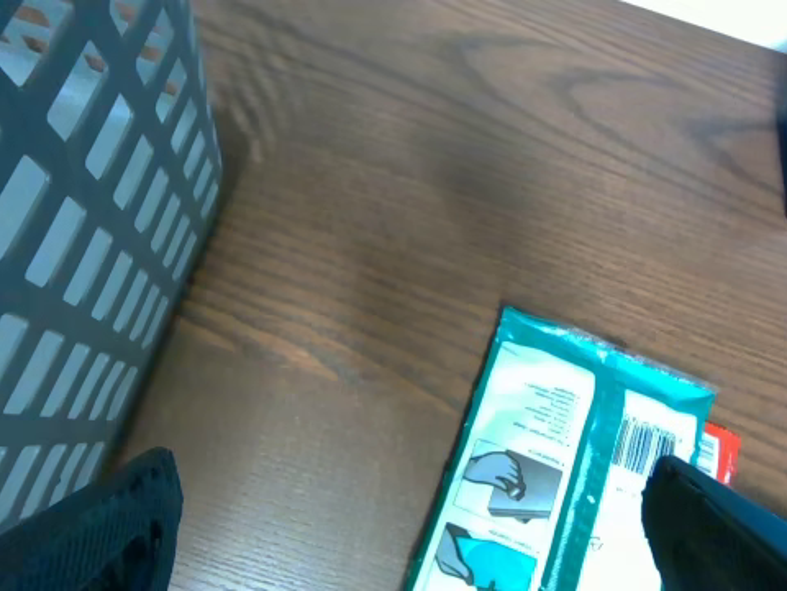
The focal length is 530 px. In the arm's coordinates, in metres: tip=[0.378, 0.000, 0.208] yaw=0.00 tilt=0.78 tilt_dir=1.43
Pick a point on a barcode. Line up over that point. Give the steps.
Barcode: pixel (648, 442)
Going straight down, the gripper lands at: (362, 475)
Offset right in the image ~ 0.163 m
Offset up in the image ~ 0.020 m
Image right, in the arm's axes = (cos(yaw), sin(yaw)) = (cos(0.00), sin(0.00)) = (1.000, 0.000)
Image up, in the arm's axes = (-sin(yaw), cos(yaw)) = (0.000, 1.000)
Move = offset right * image right + offset up * image up = 0.163 * (1.000, 0.000) + 0.020 * (0.000, 1.000) = (0.163, 0.020) m
Target = tip + move = (0.378, 0.000) + (0.163, 0.020) = (0.541, 0.020) m
Length of the move = sqrt(0.163**2 + 0.020**2) = 0.164 m
Lined up before moving (within 0.02 m)? 0.164 >= 0.02, so no
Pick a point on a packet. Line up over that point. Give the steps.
Packet: pixel (582, 411)
Going straight down, the gripper lands at: (362, 475)
Offset right in the image ~ 0.124 m
Offset up in the image ~ 0.037 m
Image right, in the arm's axes = (cos(yaw), sin(yaw)) = (cos(0.00), sin(0.00)) = (1.000, 0.000)
Image up, in the arm's axes = (-sin(yaw), cos(yaw)) = (0.000, 1.000)
Move = offset right * image right + offset up * image up = 0.124 * (1.000, 0.000) + 0.037 * (0.000, 1.000) = (0.124, 0.037) m
Target = tip + move = (0.378, 0.000) + (0.124, 0.037) = (0.502, 0.037) m
Length of the move = sqrt(0.124**2 + 0.037**2) = 0.129 m
Lined up before moving (within 0.02 m)? 0.129 >= 0.02, so no
